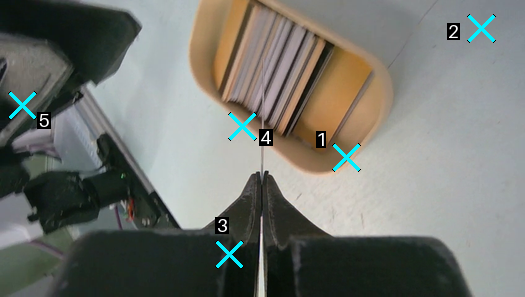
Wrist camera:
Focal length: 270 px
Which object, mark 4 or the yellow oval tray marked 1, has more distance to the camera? Mark 4.
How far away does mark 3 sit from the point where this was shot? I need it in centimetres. 3.4 centimeters.
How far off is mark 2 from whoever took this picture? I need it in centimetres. 16.6 centimeters.
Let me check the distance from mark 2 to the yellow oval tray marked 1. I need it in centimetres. 11.8 centimeters.
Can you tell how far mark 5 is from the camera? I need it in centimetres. 14.7 centimeters.
